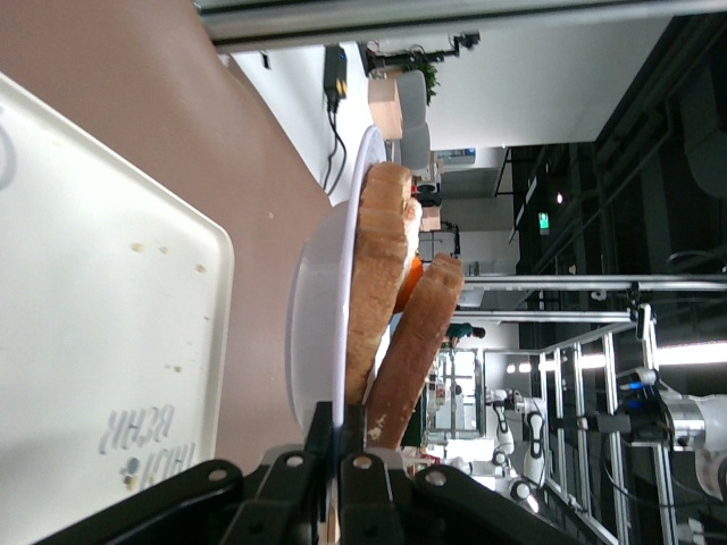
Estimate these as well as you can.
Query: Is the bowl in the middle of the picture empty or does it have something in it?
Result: It has food in it.
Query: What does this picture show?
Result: A sideways view from a robot gripper holding the rim of a white bowl of bread-like and sausage-like food, beside a white tray on a brown surface, with robot arms in a large room behind.
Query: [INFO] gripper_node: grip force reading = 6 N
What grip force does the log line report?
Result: The log reports a grip force of 6 N.
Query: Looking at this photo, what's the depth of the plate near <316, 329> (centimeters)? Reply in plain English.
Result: Approximately 15.6 cm.
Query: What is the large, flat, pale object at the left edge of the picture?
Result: A white tray
